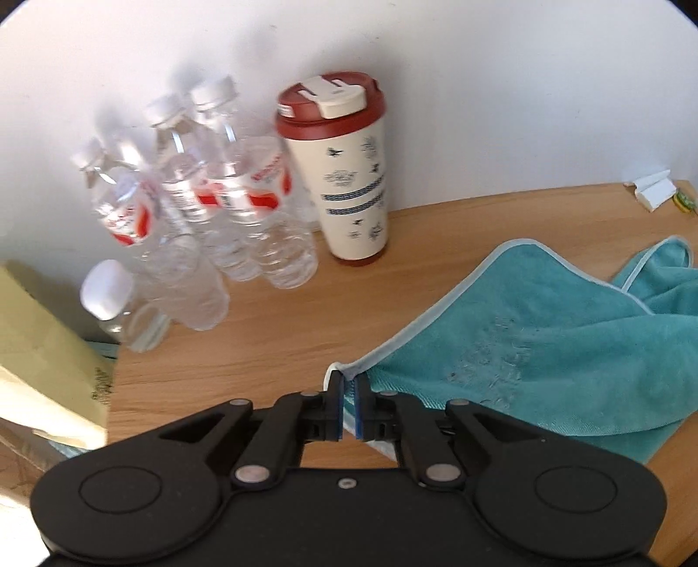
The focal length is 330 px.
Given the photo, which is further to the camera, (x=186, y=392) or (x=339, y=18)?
(x=186, y=392)

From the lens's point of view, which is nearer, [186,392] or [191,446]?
[191,446]

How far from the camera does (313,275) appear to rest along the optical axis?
353 mm

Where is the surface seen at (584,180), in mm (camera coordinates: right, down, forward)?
(340, -160, 361)

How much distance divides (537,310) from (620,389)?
0.375ft

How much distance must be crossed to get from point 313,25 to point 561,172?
0.353m

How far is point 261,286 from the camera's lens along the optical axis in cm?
35.8

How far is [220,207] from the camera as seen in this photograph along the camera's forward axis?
10.14 inches

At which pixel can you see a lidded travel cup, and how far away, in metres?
[349, 183], 0.251 metres

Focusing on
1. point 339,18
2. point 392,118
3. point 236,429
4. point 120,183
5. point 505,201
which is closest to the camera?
point 236,429

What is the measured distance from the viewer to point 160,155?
0.219 m

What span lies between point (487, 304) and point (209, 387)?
284 mm

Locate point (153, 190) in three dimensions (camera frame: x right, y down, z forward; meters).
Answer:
(-0.198, -0.102, 0.277)

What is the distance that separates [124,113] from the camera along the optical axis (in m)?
0.220

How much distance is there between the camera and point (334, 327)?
31.7cm

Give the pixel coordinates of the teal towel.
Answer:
(545, 349)

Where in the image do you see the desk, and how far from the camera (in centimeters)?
(271, 332), 32.5 centimeters

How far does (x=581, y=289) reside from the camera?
0.271 metres

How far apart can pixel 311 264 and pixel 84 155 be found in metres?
0.257

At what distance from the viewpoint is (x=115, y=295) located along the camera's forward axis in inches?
10.52
